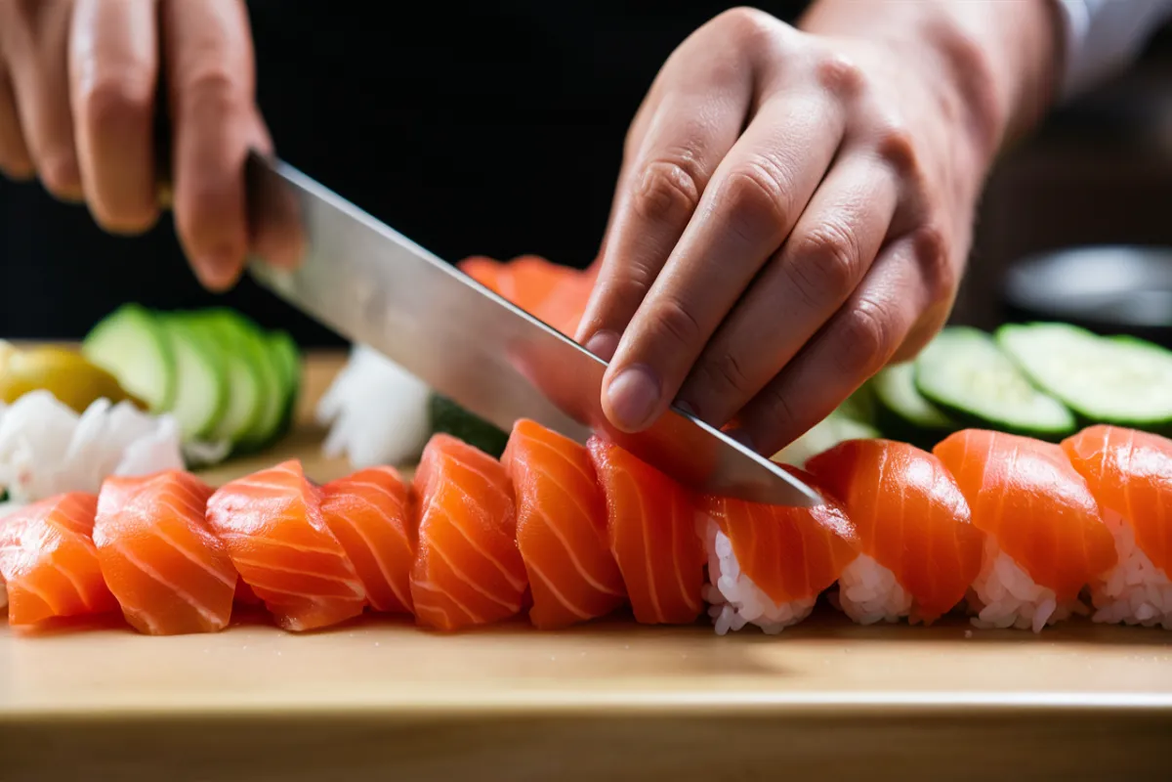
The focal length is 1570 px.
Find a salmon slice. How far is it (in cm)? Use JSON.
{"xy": [561, 529], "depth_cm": 40.4}
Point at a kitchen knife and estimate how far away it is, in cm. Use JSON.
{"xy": [477, 338], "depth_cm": 43.8}
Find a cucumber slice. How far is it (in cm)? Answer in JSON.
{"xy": [986, 387], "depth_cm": 49.7}
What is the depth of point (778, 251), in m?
0.391
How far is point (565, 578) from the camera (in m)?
0.403
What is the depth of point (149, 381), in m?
0.556
